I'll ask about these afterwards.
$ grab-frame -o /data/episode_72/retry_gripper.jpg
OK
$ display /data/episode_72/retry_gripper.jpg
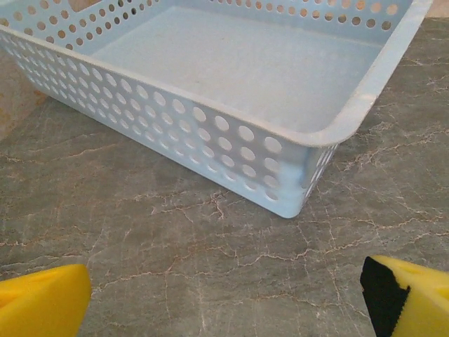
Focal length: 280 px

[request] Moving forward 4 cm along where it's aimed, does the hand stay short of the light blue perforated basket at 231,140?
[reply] Yes.
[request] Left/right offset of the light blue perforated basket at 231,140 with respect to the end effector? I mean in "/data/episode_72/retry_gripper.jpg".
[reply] 0.3 cm to the right.
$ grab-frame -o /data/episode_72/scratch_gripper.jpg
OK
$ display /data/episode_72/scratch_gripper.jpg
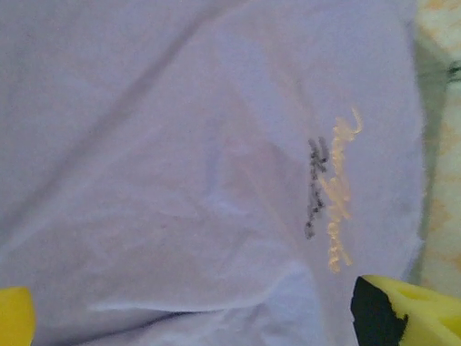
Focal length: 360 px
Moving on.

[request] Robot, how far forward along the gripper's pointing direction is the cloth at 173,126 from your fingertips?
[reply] 20.9 cm.
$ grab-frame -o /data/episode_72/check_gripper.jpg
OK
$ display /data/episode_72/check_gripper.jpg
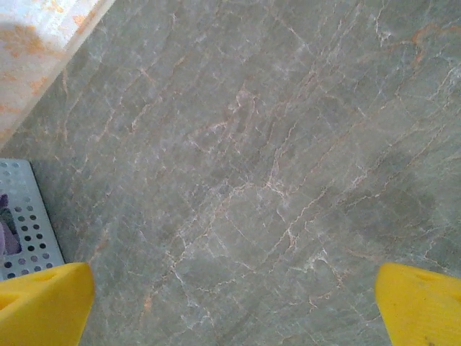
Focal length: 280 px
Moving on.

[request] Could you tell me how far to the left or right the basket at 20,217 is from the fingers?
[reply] 29.4 cm to the left.
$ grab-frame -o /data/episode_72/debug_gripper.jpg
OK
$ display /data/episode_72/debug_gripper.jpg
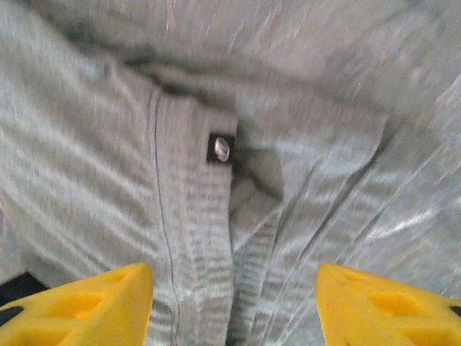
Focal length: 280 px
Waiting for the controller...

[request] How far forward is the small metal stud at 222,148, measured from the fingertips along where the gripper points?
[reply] 6.8 cm.
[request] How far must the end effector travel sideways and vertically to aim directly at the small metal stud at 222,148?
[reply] 0.6 cm to the left; 1.9 cm up.
